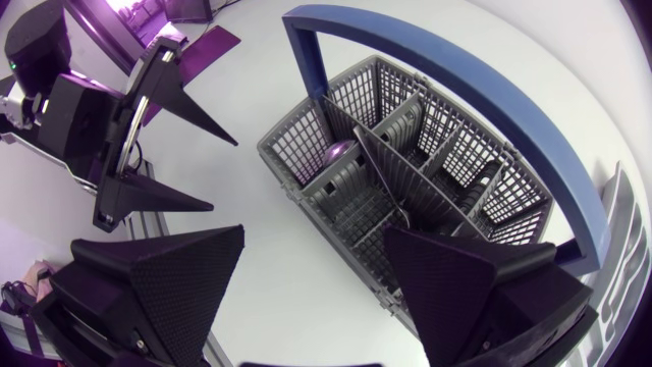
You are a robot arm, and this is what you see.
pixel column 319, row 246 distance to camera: 0.264 meters
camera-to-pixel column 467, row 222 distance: 0.140 meters
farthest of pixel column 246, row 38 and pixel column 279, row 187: pixel column 246, row 38
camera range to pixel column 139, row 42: 2.720 meters
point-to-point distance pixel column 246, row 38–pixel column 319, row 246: 0.539 meters
